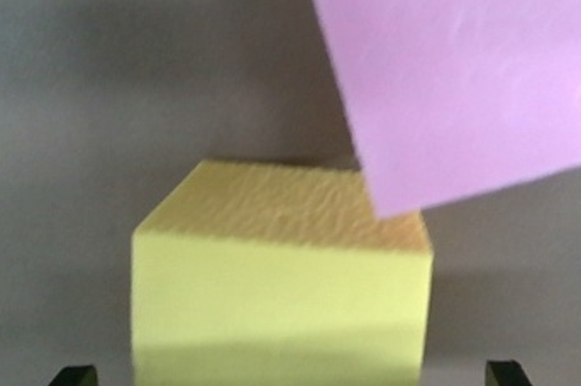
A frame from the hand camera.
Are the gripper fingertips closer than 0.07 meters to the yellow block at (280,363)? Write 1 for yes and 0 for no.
1
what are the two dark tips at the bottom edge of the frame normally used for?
gripping objects
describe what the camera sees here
A yellow block-like object with a textured, more orange top sits on a grey surface, with a flat pink-purple piece overlapping its top right corner and two dark gripper tips at the bottom edge.
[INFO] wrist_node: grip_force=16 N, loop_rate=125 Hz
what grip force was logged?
16 N
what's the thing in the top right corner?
a flat pink-purple piece, maybe paper or foam
